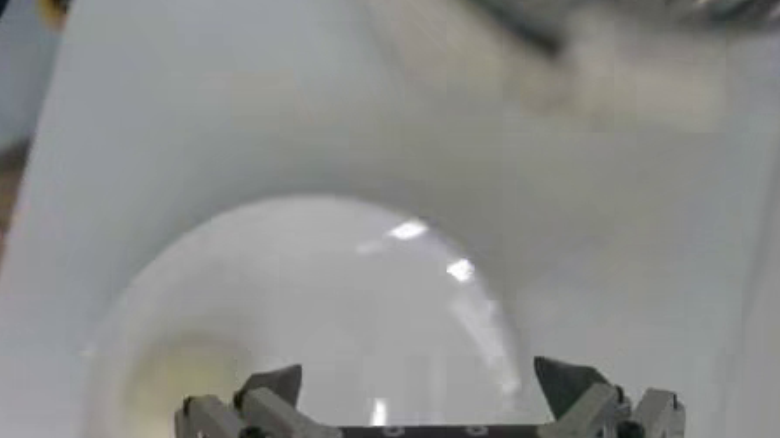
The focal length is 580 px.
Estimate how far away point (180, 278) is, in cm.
38.9
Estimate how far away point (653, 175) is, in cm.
48.9
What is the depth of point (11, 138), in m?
0.88
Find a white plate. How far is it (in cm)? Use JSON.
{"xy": [318, 283], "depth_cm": 42.1}
